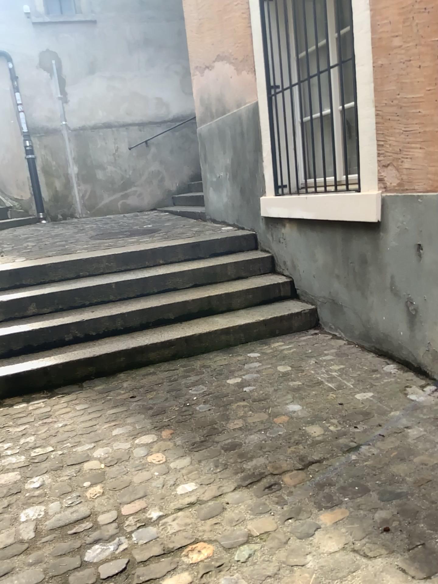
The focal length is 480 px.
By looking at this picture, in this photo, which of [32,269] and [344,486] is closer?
[344,486]

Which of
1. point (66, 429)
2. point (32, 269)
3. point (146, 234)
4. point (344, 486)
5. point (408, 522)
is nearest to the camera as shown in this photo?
point (408, 522)

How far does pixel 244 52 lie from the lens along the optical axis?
402 cm

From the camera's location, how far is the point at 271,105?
3.71 m

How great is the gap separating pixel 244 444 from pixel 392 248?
1278mm

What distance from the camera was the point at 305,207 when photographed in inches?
124

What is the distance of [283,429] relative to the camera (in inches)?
83.1

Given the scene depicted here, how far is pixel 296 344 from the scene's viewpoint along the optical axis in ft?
10.3

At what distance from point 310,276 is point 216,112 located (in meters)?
1.97

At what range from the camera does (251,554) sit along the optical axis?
1.42m

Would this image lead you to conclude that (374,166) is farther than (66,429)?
Yes

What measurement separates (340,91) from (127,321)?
2050 millimetres

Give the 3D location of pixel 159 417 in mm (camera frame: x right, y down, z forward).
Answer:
(-282, 639, 2342)

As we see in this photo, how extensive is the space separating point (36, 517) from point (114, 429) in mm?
608

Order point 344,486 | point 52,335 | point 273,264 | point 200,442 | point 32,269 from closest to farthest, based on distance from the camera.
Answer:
point 344,486, point 200,442, point 52,335, point 32,269, point 273,264

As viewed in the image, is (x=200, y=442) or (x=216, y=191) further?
(x=216, y=191)

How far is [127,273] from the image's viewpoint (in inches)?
145

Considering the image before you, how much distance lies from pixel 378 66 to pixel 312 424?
5.75ft

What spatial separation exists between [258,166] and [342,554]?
3045 millimetres

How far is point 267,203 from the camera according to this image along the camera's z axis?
3.61m

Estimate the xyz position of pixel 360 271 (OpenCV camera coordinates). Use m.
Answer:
(0.83, -0.08, 2.83)

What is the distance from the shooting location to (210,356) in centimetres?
308

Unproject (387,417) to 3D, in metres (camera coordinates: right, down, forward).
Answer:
(0.74, 0.57, 2.10)
